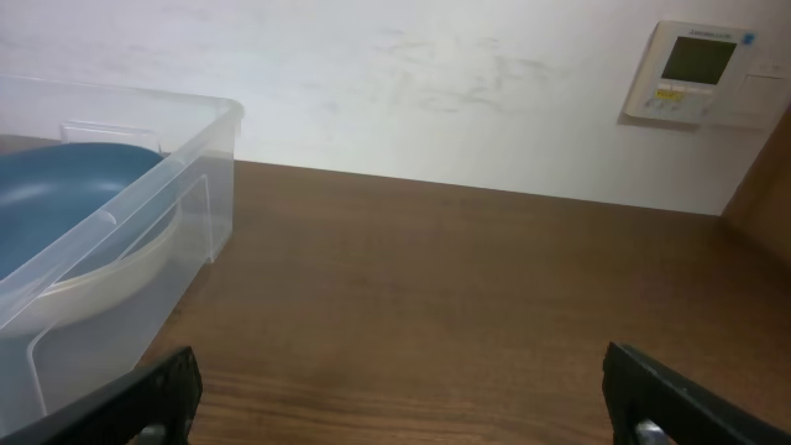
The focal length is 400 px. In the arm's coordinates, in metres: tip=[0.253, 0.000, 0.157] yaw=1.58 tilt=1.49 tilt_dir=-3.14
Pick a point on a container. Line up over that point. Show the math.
Container: pixel (72, 344)
Going straight down, the gripper lands: below the image
Error right in the image: about -0.154 m
Error up in the image: about 0.079 m
Image right, in the arm's axes = (cos(yaw), sin(yaw)) = (cos(1.58), sin(1.58)) = (-0.009, 1.000)
Image up, in the arm's axes = (-sin(yaw), cos(yaw)) = (-1.000, -0.009)
Move = error right * image right + error up * image up = -0.154 * (-0.009, 1.000) + 0.079 * (-1.000, -0.009) = (-0.078, -0.155) m
Target = tip + move = (0.253, 0.000) + (-0.078, -0.155) = (0.175, -0.155) m
Distance to move = sqrt((-0.078)^2 + (-0.155)^2) = 0.174 m
Lined up already (within 0.02 m)? 0.174 >= 0.02, so no
